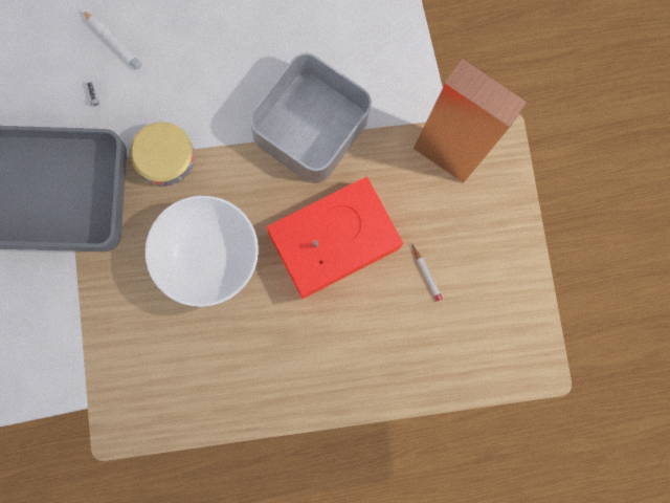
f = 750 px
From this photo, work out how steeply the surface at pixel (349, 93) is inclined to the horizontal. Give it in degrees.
89

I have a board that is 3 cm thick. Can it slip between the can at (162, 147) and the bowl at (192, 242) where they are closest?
Yep

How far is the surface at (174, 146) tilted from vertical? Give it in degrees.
90

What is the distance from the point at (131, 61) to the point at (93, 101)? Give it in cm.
8

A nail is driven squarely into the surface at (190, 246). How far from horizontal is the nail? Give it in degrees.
87

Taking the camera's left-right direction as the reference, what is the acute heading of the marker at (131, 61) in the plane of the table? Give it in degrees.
45

